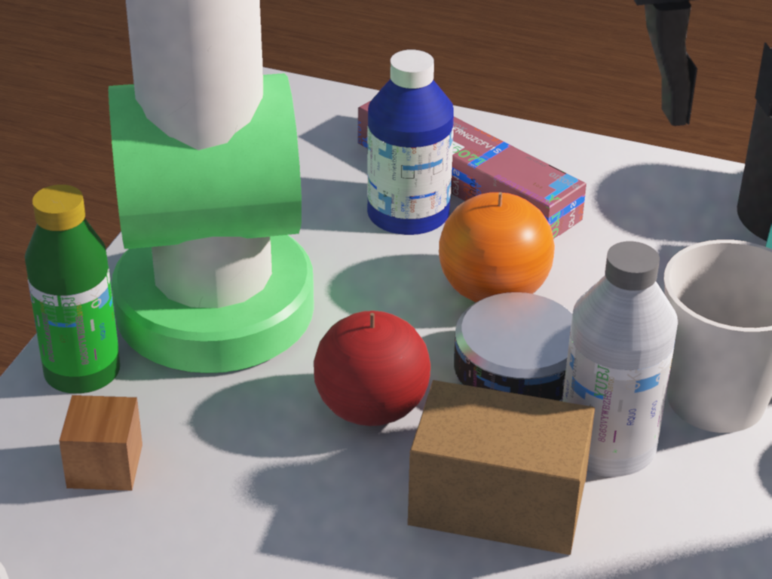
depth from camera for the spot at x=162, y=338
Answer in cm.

Roughly 102.8 cm.

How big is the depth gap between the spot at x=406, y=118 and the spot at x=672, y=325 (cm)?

Roughly 18.5 cm.

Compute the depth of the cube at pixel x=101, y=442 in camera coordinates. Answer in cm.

Roughly 93.5 cm.

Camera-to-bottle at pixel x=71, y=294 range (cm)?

Roughly 97.6 cm.

